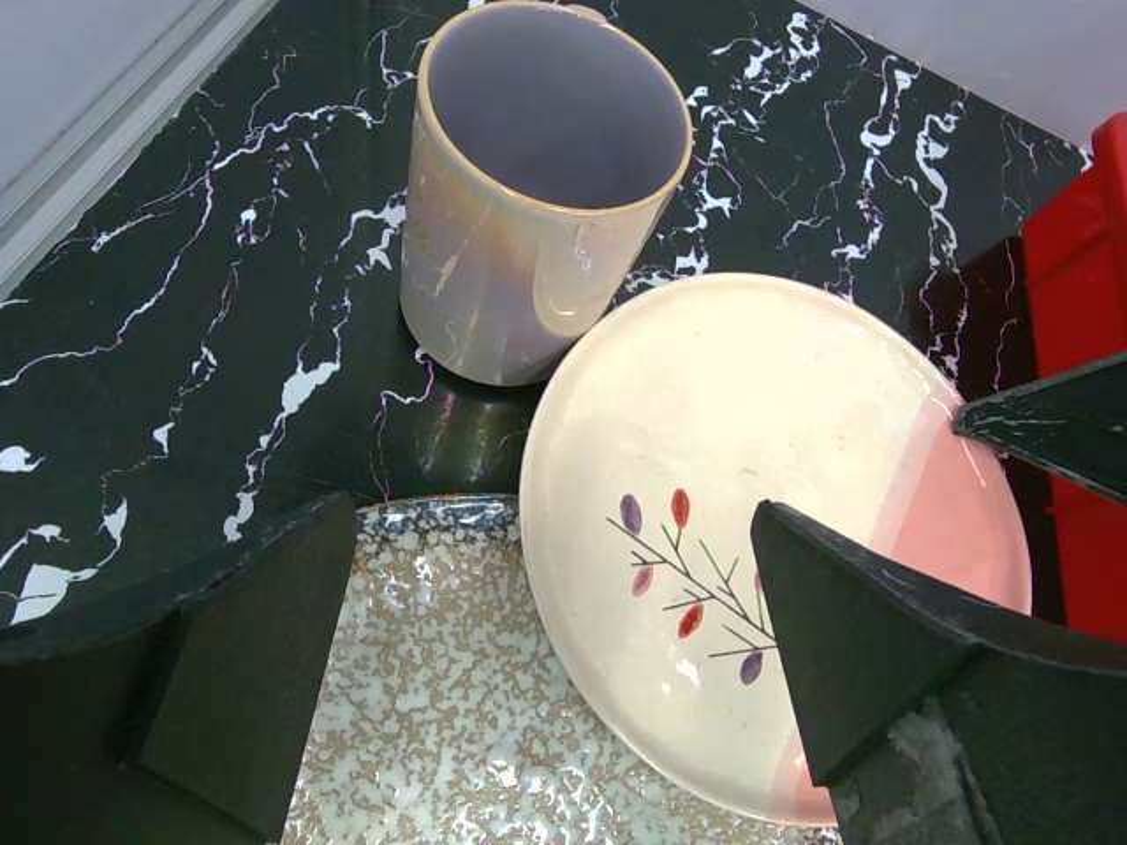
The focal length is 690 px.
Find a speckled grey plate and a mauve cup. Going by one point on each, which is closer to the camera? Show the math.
Speckled grey plate: at (455, 734), depth ≈ 22.9 cm
Mauve cup: at (553, 139), depth ≈ 25.4 cm
Comparison: 22.9 < 25.4
Closer: speckled grey plate
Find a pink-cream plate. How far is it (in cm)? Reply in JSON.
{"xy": [729, 391], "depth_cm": 29.2}
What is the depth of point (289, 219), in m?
0.299
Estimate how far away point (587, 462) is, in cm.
25.6
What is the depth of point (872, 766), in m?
0.092
